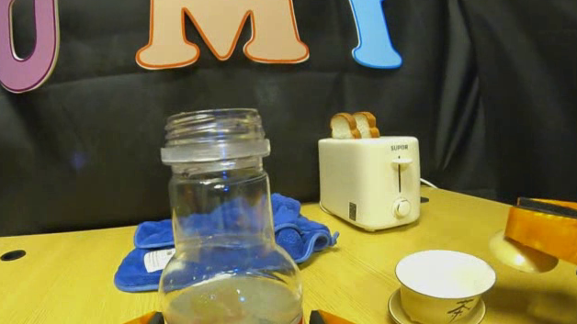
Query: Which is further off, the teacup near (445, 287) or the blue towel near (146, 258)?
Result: The blue towel
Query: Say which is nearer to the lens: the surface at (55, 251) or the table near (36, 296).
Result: The table near (36, 296)
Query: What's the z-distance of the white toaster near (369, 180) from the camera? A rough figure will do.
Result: 447 mm
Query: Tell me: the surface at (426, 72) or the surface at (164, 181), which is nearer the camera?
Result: The surface at (164, 181)
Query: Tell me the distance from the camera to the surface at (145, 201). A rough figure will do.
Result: 511 mm
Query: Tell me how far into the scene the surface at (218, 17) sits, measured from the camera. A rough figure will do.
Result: 502 mm
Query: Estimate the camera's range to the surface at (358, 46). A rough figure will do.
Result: 639 mm
